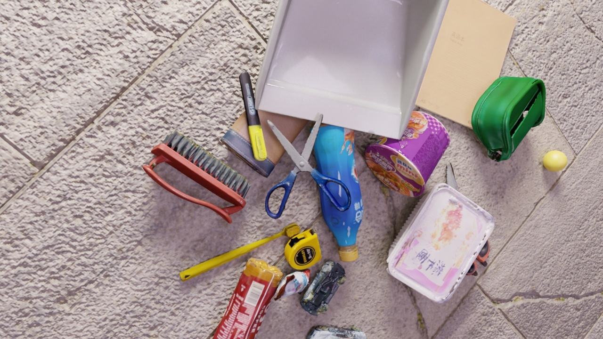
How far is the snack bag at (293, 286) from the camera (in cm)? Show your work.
Opposite edges: (273, 299), (309, 270)
Actual size across the view ≈ 6.9 cm
Apparent size = sqrt((309 - 273)^2 + (299 - 270)^2) = 46 px
Focal length ≈ 430 px
Depth = focal length * actual size / apparent size = 430 * 6.9 / 46 = 64.5 cm
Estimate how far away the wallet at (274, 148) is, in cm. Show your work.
Opposite edges: (305, 119), (263, 176)
Actual size across the view ≈ 10.3 cm
Apparent size = sqrt((305 - 263)^2 + (176 - 119)^2) = 71 px
Depth = focal length * actual size / apparent size = 430 * 10.3 / 71 = 62.4 cm
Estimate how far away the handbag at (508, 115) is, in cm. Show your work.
Opposite edges: (507, 76), (507, 159)
Actual size across the view ≈ 14.4 cm
Apparent size = 159 - 76 = 83 px
Depth = focal length * actual size / apparent size = 430 * 14.4 / 83 = 74.6 cm
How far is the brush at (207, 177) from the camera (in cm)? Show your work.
Opposite edges: (153, 147), (242, 208)
Actual size across the view ≈ 14.7 cm
Apparent size = sqrt((242 - 153)^2 + (208 - 147)^2) = 108 px
Depth = focal length * actual size / apparent size = 430 * 14.7 / 108 = 58.5 cm
